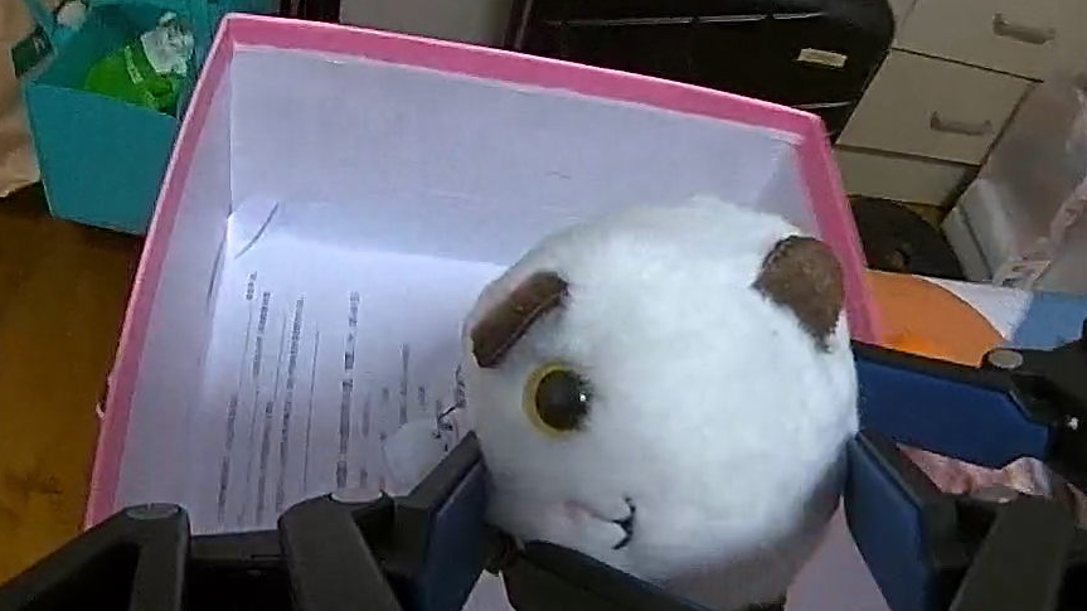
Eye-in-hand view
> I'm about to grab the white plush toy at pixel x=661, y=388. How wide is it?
58 mm
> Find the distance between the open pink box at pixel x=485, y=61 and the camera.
294 mm
